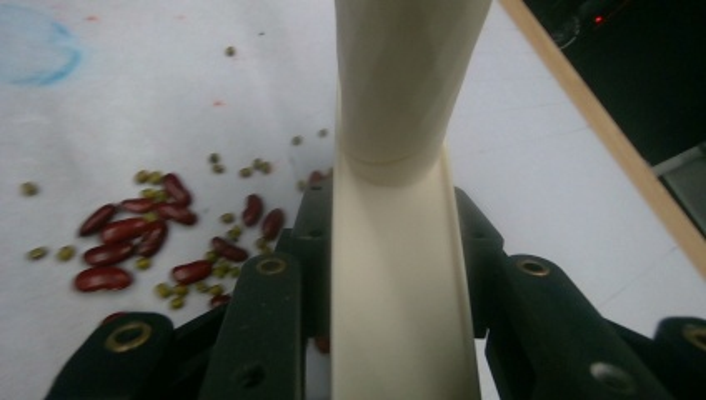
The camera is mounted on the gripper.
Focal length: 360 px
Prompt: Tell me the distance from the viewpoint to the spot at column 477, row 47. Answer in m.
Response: approx. 0.311 m

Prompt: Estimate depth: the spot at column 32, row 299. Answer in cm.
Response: approx. 11.8 cm

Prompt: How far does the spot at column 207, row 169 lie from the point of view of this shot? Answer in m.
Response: approx. 0.163 m

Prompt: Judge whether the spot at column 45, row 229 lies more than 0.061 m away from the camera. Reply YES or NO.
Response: YES

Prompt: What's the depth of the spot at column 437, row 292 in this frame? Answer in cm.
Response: approx. 7.4 cm

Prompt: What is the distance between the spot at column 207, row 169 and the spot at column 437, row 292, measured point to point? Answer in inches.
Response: approx. 5.0 in

